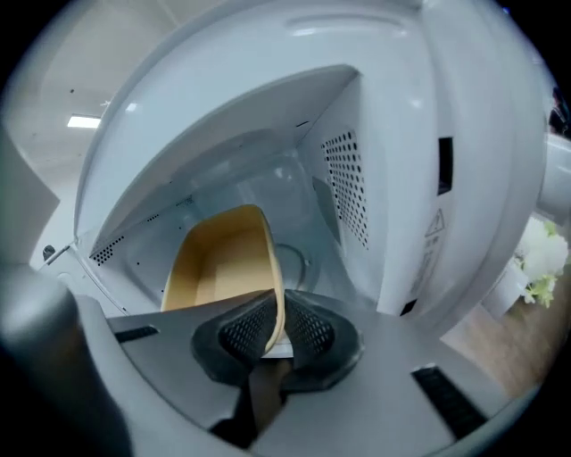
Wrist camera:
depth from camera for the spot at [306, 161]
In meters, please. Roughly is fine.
0.22 meters

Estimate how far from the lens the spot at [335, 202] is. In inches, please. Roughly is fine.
5 inches

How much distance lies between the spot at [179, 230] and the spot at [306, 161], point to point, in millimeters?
310 millimeters

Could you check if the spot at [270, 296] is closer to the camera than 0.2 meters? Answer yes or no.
yes

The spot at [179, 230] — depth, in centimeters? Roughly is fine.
27 centimeters

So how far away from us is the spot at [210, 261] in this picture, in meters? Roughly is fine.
0.17 meters

